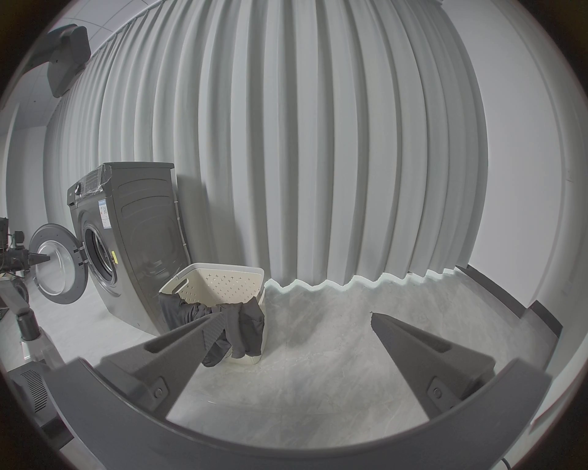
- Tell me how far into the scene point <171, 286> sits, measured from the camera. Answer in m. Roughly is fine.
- 0.52 meters.
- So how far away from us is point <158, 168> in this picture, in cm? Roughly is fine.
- 59 centimeters.
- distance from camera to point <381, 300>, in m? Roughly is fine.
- 0.89 meters.
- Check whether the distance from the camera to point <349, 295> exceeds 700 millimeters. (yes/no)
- Yes.
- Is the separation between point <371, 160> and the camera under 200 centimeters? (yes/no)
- Yes.
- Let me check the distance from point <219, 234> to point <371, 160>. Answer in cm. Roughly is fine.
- 102 centimeters.
